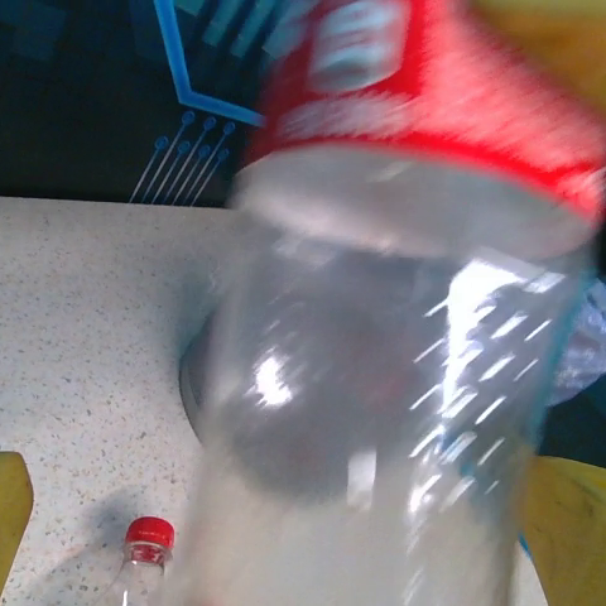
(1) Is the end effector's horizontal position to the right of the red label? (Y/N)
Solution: N
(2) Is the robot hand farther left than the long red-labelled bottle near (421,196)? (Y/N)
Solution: Y
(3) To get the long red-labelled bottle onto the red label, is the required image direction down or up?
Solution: up
